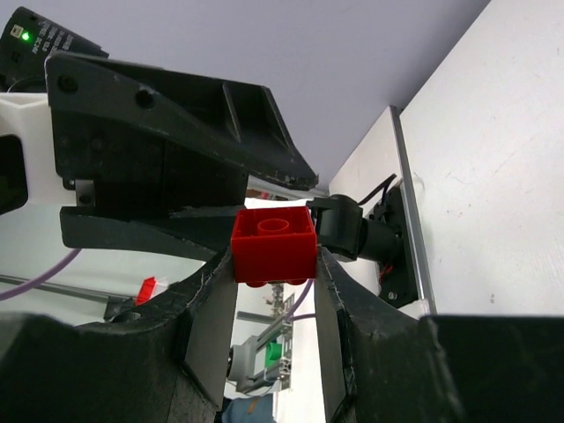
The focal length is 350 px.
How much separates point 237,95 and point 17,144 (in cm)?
10.9

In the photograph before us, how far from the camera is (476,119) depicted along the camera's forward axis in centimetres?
44.9

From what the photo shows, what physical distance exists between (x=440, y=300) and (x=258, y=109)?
1.189 ft

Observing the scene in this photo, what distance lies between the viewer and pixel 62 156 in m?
0.167

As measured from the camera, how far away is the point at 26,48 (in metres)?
0.200

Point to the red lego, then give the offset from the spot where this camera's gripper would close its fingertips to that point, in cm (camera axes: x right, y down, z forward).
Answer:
[274,243], offset (0.0, -0.6, -2.3)

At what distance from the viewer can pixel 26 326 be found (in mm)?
34

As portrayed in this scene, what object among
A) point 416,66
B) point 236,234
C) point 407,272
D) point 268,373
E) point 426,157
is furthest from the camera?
point 268,373

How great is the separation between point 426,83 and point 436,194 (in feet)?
0.731

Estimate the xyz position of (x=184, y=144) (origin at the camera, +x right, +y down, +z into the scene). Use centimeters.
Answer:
(-4.4, -2.7, 14.5)

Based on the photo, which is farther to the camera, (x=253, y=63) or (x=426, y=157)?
(x=253, y=63)

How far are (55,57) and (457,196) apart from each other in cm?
44.3

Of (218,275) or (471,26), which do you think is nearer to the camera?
(218,275)

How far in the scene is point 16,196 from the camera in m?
0.170

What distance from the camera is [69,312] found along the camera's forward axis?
211.9 cm

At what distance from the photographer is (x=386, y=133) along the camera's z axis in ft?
2.182

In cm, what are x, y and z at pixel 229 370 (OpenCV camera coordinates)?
(-18.9, 51.2, 109.7)

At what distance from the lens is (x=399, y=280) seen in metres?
0.499
